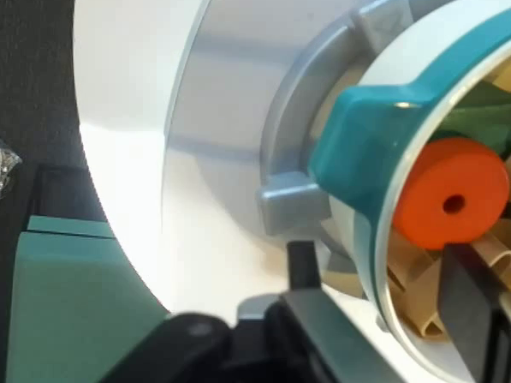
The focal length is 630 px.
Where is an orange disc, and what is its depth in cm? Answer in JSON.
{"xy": [454, 195], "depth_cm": 18.5}
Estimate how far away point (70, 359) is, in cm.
111.4
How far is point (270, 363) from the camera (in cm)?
11.5
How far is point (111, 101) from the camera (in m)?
0.655
